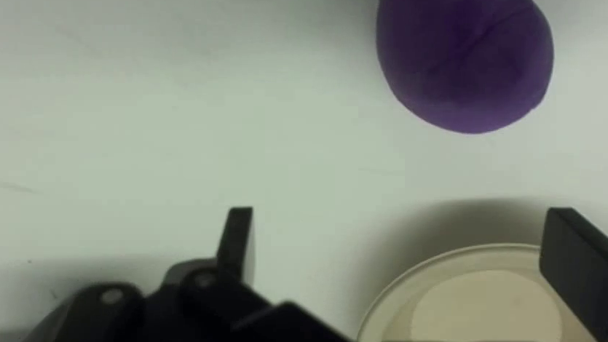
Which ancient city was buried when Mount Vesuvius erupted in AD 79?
The Roman city of Pompeii was buried by that eruption.

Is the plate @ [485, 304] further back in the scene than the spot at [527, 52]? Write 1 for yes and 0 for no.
1

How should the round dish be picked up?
Grip it gently by the rim and keep it level.

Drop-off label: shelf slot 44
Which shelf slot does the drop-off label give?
Slot 44.

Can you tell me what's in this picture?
A black gripper reaches over a pale surface that holds a smooth, rounded purple object and a round cream-coloured dish.

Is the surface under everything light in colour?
Yes, it's pale.

